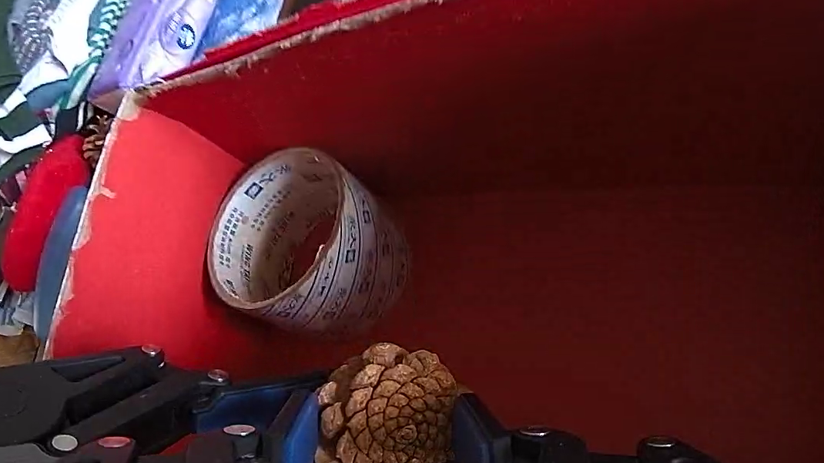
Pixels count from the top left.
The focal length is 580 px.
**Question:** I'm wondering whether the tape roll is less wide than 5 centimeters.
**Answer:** No.

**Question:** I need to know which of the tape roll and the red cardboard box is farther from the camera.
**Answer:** The tape roll.

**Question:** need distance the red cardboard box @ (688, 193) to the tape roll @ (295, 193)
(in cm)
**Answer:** 19.2 centimeters.

